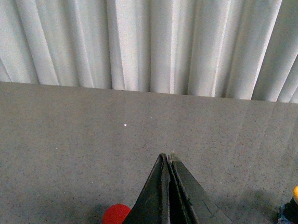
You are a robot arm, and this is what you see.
Which of the spot at (175, 33) and the spot at (236, 201) is at the greater distance from the camera?
spot at (175, 33)
Which of the spot at (157, 5) and the spot at (144, 176) is at the greater distance from the camera?
spot at (157, 5)
Which of the spot at (229, 209) and the spot at (294, 47) is at the greater distance from the camera?
spot at (294, 47)
Determine the distance from the spot at (236, 201) to the spot at (175, 33). [cm] A rough figure will do. Leave out the unit.
47
